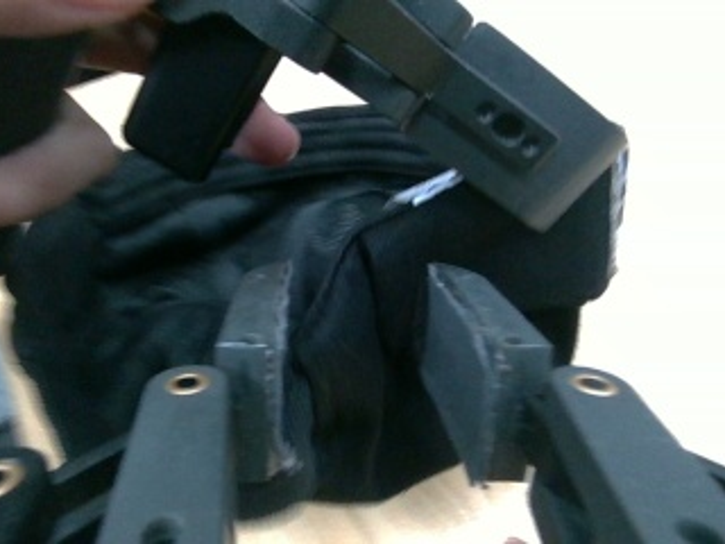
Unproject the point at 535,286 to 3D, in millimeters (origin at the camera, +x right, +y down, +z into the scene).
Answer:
(38, 3, 113)

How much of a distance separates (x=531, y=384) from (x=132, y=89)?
0.40m

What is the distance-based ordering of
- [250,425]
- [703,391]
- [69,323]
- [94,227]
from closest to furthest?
[250,425]
[69,323]
[94,227]
[703,391]

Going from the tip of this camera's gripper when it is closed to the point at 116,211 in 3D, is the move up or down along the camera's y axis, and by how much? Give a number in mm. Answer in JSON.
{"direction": "up", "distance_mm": 29}

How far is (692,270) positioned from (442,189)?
186mm

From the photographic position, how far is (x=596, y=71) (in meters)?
0.38

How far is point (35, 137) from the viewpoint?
88mm

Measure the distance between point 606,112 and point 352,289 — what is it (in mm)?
312

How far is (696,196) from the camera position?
0.28 metres

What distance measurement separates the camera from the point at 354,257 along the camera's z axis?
0.313 feet

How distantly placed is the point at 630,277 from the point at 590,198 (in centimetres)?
15.4

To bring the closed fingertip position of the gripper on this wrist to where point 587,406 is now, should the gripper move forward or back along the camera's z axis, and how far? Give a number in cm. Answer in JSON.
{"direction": "back", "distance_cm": 5.1}

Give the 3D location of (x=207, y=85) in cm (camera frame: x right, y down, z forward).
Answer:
(-2.9, -3.5, 8.9)

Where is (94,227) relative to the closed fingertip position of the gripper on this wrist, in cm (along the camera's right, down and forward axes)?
(-10.0, -2.3, 6.5)

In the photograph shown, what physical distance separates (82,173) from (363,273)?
62 mm

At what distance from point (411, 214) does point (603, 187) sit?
0.128 feet

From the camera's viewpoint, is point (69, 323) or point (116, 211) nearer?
point (69, 323)

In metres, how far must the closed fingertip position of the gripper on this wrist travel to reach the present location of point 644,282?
0.18

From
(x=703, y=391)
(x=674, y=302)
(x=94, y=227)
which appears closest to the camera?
(x=94, y=227)

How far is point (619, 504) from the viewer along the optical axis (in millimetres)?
48

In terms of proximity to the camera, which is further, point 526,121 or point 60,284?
point 60,284

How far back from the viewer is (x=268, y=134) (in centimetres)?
11.3

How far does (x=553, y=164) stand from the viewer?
0.307ft

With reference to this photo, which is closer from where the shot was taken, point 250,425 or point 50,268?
point 250,425

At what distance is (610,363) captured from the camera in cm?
20.5

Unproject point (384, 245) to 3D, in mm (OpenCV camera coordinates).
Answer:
(4, -5, 94)

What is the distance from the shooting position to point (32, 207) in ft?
0.30
